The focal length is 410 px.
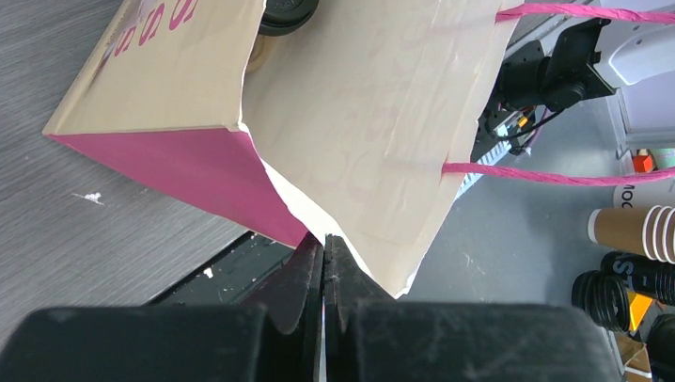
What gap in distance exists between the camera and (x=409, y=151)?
0.740 ft

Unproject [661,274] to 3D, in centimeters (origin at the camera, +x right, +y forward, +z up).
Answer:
(53.2, 67.2, -13.7)

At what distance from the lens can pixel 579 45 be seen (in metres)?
0.463

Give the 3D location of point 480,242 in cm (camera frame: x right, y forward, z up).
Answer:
(20.4, 58.4, -7.3)

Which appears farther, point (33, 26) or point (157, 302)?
point (157, 302)

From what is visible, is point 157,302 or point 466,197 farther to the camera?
point 466,197

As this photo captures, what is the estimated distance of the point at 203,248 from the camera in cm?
37.4

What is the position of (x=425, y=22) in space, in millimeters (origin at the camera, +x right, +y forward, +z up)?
(55, 256, 106)

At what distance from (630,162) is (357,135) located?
802 mm

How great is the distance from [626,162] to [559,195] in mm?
239

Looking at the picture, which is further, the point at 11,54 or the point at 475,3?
the point at 11,54

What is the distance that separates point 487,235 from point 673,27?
12.44 inches

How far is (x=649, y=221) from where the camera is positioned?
0.649 meters

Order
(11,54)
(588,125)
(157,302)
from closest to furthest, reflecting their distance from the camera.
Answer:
1. (11,54)
2. (157,302)
3. (588,125)

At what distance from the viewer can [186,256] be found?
1.201 feet

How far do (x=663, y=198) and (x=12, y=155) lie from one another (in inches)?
34.90

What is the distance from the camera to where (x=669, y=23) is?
0.377 m

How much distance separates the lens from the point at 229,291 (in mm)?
389

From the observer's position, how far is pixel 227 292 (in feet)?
1.273

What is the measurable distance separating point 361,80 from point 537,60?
0.367 metres

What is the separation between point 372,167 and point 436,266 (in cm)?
34.7

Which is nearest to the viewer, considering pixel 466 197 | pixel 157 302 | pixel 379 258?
pixel 379 258

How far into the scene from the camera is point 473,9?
24.7 centimetres
